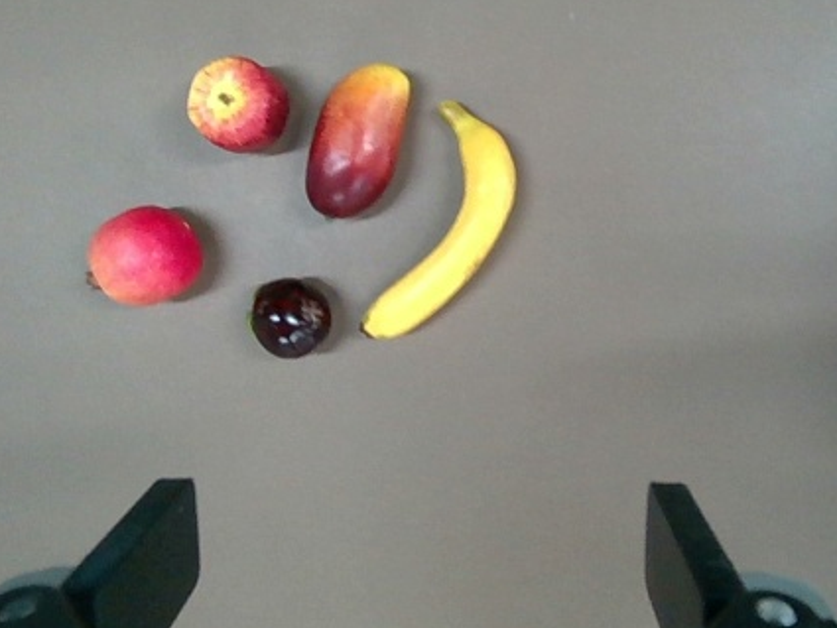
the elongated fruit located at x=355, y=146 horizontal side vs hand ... Left.
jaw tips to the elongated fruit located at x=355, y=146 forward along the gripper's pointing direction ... 39.5 centimetres.
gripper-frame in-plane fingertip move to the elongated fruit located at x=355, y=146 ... 7.2 centimetres to the left, 9.0 centimetres up.
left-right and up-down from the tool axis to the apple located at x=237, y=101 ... 15.7 centimetres to the left, 12.3 centimetres up.
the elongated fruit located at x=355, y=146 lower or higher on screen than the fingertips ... Higher.
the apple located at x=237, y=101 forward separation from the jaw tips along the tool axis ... 39.6 centimetres.
